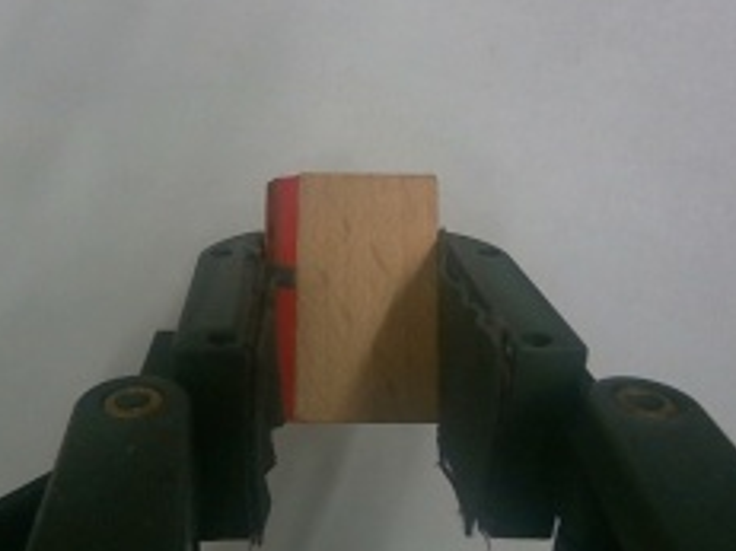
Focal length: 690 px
The breadth of the wooden block at (364, 278) is about 0.7 in.
The wooden block at (364, 278) appears at a camera distance of 3.4 in.
The physical length of the wooden block at (364, 278) comes to roughly 1.2 in.
